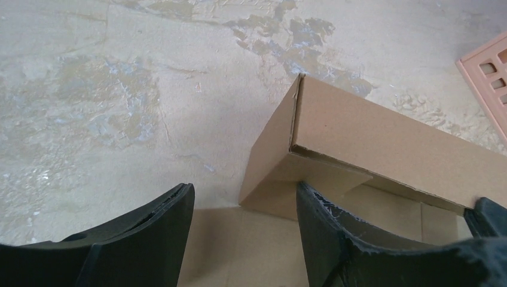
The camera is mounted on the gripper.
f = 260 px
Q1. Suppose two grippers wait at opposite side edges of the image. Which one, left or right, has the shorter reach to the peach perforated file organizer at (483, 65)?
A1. right

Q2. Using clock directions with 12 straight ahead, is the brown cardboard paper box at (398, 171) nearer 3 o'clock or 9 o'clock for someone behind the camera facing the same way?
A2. 3 o'clock

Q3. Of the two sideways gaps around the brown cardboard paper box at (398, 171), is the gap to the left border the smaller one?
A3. no

